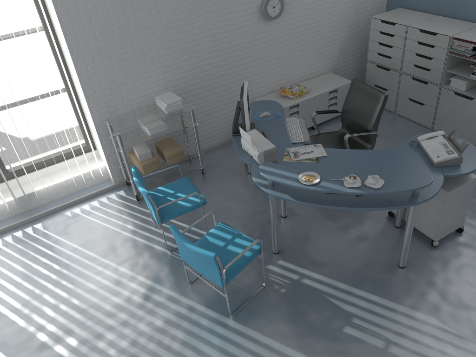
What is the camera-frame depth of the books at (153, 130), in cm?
435.8
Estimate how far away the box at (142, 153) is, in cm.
439.9
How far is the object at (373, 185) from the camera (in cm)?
289.1
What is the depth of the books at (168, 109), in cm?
433.5
